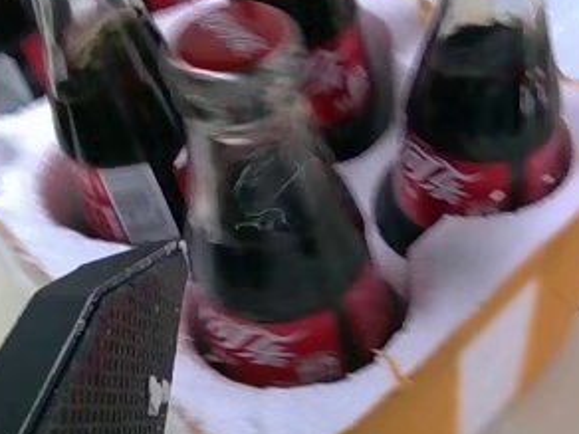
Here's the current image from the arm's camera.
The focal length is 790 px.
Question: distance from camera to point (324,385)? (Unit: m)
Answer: Its depth is about 0.197 m.

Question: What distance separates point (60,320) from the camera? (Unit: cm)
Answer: Looks like 7.4 cm.

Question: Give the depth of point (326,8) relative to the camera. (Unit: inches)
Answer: 10.6 in or so.

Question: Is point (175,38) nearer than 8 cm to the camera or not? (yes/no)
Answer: No

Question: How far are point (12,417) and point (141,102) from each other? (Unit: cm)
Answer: They're about 17.8 cm apart.

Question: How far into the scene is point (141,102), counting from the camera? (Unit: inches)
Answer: I'd estimate 9.2 in.

